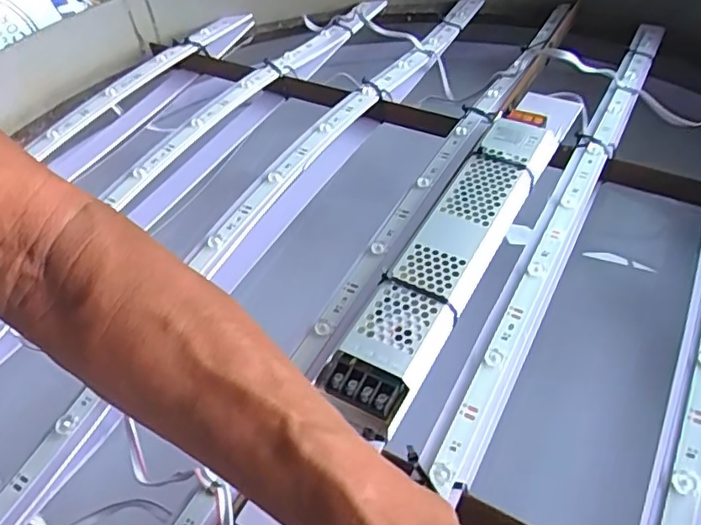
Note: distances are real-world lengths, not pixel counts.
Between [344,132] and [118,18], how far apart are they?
33.6 centimetres

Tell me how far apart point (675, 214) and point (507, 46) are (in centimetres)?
32.5

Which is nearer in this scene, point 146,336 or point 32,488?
point 146,336

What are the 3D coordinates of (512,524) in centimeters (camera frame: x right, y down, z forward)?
(8.3, 13.4, 30.1)

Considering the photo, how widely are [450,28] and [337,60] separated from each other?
0.605 ft

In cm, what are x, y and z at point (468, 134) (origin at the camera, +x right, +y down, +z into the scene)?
(10.1, -11.0, 50.6)

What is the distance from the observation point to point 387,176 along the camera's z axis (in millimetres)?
631

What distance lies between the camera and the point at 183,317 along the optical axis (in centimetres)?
25.7

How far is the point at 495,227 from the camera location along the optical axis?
0.412 metres

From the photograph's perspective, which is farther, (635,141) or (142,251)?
(635,141)

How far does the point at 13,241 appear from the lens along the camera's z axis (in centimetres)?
25.4

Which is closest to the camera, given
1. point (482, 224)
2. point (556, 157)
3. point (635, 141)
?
point (482, 224)

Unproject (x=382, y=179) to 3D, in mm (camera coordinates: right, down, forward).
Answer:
(35, -89, 636)

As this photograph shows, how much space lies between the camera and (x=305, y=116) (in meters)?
0.635

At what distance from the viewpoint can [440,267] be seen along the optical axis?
38.3cm

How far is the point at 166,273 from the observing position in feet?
0.894

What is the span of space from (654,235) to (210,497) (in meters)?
0.569

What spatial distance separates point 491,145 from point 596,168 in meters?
0.090

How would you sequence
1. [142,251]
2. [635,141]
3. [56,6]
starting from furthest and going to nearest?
[56,6], [635,141], [142,251]

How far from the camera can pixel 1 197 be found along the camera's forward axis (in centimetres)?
24.4

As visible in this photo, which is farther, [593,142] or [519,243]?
[593,142]

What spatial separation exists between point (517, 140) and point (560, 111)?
85 mm

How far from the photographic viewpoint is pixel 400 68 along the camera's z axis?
24.77 inches
